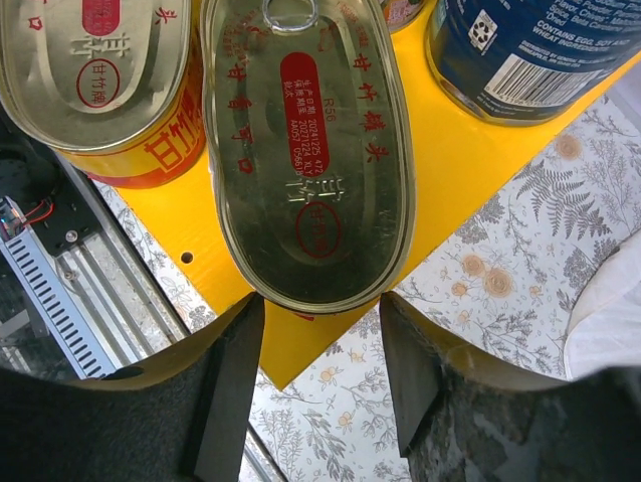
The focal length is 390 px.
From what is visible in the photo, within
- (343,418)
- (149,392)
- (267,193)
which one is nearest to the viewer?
(149,392)

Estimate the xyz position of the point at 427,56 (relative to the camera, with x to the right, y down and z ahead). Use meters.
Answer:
(0.053, -0.090, 0.192)

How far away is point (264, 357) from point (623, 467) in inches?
5.56

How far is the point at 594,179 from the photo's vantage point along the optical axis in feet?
1.861

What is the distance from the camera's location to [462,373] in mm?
67

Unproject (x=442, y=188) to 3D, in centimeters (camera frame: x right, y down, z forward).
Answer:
(5.6, -2.4, 18.1)

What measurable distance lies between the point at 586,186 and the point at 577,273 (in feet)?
0.428

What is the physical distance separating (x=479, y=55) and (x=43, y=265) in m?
0.554

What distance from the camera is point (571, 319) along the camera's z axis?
52.0cm

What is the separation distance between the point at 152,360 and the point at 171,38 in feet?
0.393

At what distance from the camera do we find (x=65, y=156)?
142mm

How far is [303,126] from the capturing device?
143mm

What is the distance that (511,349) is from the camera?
51.2 centimetres

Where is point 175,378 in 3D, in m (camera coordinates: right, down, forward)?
(-0.024, 0.023, 0.065)

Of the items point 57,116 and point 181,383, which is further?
point 57,116

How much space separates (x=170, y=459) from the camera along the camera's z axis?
0.206 feet

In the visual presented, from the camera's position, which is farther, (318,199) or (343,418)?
(343,418)

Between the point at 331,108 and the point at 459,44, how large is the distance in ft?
0.222

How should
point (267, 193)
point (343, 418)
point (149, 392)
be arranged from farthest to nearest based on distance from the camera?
point (343, 418), point (267, 193), point (149, 392)

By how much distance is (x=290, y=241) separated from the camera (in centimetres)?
13.2

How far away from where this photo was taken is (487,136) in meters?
0.188

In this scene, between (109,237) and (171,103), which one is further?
(109,237)

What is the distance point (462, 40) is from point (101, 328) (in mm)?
507
